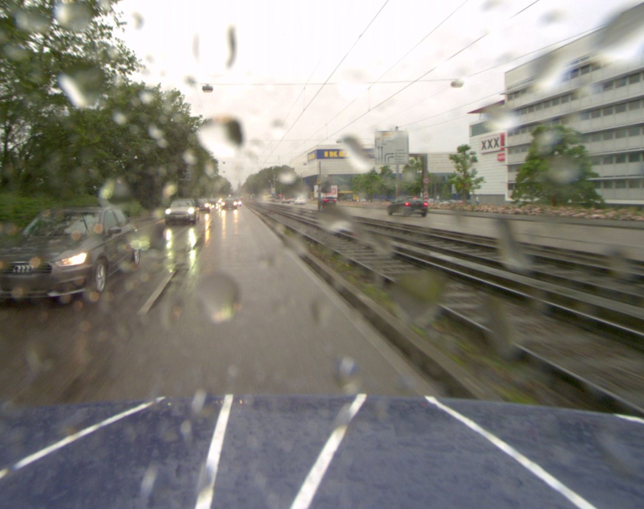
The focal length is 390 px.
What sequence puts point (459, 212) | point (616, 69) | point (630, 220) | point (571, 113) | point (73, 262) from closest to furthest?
point (73, 262) < point (630, 220) < point (459, 212) < point (616, 69) < point (571, 113)

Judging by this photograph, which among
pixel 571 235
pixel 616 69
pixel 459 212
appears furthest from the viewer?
pixel 616 69

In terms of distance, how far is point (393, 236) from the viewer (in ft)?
56.5

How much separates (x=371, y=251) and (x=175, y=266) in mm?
6295

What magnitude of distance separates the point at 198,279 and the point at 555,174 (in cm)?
3056

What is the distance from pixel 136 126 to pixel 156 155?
24.8 feet

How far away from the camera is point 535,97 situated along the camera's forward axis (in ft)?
249

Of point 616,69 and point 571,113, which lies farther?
point 571,113

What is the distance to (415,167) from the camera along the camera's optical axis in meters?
52.3

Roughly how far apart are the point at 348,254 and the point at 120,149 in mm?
31572

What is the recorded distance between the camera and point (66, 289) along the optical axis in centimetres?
492

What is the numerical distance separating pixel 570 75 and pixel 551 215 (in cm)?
5011

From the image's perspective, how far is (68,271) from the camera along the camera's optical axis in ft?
16.6

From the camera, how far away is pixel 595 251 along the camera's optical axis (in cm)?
1309

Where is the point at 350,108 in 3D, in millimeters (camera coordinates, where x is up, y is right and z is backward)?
(15012, 2531, -40661)

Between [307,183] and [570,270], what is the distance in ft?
101

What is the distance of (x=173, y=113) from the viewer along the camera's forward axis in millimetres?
37599

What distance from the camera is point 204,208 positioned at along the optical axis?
115 ft

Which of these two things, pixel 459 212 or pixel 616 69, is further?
pixel 616 69

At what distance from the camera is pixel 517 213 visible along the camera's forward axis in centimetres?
3426

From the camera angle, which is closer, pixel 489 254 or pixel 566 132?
pixel 489 254

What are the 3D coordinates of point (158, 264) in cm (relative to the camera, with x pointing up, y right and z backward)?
(-30, -407, -913)

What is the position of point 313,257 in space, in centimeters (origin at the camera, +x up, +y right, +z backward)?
(-6, -37, -1057)
